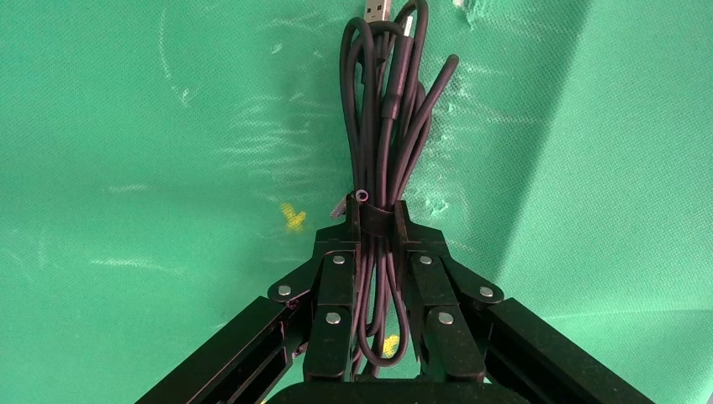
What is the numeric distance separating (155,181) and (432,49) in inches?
5.90

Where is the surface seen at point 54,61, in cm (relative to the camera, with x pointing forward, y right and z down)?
(16.9, -14.1, -6.8)

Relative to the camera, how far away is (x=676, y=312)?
7.94 inches

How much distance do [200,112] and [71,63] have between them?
0.06m

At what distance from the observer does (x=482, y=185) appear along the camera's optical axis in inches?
7.19

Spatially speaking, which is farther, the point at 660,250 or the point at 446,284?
the point at 660,250

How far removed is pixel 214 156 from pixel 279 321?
0.11 m

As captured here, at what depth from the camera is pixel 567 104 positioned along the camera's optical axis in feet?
0.56

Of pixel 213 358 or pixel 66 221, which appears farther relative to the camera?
pixel 66 221

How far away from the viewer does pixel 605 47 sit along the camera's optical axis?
16.4cm

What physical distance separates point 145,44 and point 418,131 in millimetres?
131

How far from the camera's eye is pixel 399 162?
0.15 meters

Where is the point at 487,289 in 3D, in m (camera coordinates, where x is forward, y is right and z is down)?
(0.108, 0.038, 0.025)

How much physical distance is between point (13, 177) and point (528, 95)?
25.8 cm

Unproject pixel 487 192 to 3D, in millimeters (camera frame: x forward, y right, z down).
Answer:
(184, 65, -7)

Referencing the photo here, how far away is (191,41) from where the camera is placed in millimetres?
167

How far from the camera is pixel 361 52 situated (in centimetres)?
15.1

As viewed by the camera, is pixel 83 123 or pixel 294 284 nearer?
pixel 294 284

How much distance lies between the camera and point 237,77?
0.17 metres

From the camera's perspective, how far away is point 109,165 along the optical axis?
183 mm

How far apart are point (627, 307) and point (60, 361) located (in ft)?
1.08
